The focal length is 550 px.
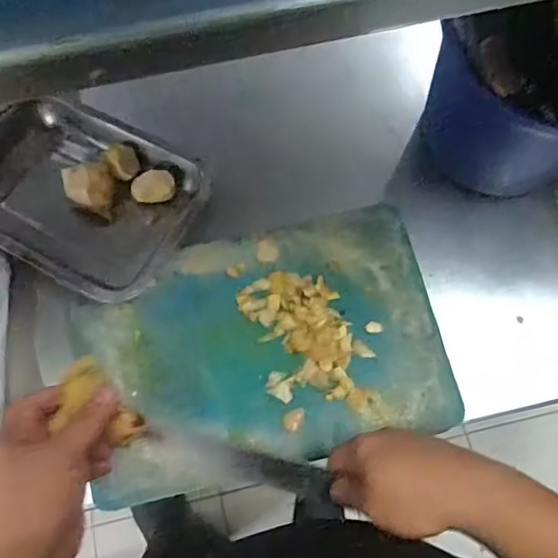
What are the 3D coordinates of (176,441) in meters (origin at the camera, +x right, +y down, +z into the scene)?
(-0.097, 0.154, 0.522)

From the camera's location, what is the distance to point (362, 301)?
554mm

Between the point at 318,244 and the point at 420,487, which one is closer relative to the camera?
the point at 420,487

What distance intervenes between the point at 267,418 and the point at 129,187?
284 millimetres

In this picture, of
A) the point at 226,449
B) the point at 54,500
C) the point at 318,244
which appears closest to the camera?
the point at 54,500

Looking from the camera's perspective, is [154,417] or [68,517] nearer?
[68,517]

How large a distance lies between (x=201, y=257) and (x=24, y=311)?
187 mm

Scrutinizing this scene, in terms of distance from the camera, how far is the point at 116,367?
53.5 centimetres

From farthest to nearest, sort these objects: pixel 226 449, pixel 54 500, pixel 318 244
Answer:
pixel 318 244 → pixel 226 449 → pixel 54 500

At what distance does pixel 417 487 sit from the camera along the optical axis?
0.393 metres

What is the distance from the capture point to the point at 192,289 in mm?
558

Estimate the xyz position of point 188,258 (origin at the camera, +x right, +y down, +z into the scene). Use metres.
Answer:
(-0.093, -0.021, 0.565)

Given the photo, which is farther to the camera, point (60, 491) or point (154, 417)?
point (154, 417)

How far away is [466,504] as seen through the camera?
0.376 m

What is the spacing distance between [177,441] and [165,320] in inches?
4.57

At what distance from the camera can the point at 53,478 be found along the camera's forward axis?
0.382m

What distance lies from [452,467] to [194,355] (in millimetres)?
264

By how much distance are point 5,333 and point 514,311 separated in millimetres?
510

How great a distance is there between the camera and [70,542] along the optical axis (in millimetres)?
382

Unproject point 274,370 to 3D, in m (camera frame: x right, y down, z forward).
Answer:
(-0.004, 0.090, 0.541)

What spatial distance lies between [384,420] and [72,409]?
277 mm

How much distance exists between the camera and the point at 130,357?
53.9 centimetres

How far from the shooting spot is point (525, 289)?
0.575 meters
